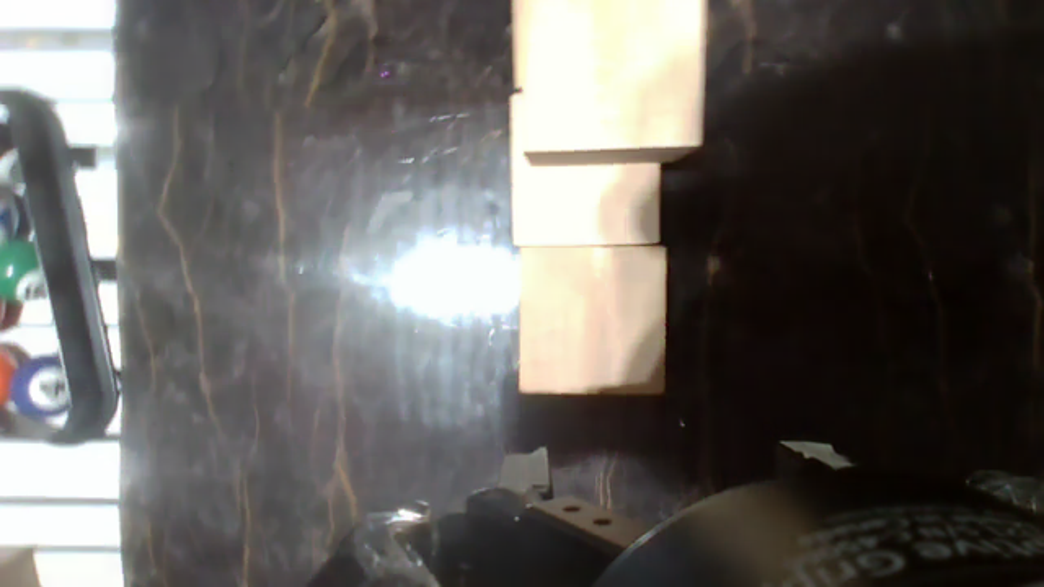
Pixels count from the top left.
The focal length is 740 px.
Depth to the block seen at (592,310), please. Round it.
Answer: approx. 25 centimetres
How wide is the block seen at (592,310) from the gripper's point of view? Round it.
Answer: approx. 5 centimetres
